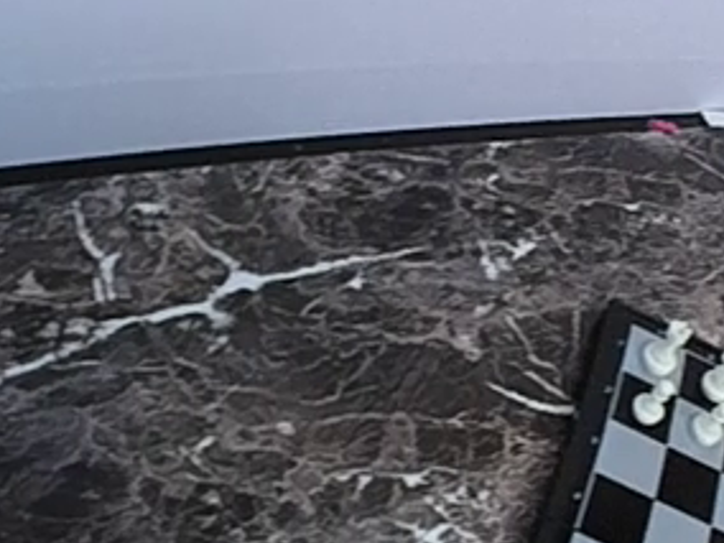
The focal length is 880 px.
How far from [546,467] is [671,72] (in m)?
0.353

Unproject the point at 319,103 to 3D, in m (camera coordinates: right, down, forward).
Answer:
(-0.024, -0.102, 0.526)

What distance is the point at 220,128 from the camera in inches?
20.16

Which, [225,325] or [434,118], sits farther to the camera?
[434,118]

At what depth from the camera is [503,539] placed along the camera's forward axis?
0.369 meters

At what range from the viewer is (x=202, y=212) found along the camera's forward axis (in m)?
0.457

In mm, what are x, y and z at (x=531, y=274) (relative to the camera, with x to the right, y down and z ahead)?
(94, 1, 479)

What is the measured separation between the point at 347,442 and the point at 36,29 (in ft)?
0.853

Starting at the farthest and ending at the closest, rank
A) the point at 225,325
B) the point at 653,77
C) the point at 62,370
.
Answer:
the point at 653,77, the point at 225,325, the point at 62,370

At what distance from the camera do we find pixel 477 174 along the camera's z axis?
0.524 meters

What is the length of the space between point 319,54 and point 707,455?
11.93 inches

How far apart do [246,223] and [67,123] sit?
0.119m

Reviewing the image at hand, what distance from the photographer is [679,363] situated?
0.435 metres

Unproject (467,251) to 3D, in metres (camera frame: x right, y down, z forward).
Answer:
(0.058, -0.011, 0.480)

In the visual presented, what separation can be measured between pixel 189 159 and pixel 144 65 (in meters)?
0.060

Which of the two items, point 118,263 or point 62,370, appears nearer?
point 62,370

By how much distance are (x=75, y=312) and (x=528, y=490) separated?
0.227 meters

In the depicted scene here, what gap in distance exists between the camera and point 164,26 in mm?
447

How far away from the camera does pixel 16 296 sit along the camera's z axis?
0.396 metres

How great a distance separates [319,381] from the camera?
0.404 meters

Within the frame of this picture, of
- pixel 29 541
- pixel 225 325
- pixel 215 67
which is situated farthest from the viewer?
pixel 215 67

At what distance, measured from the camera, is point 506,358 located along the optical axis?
43.6 cm
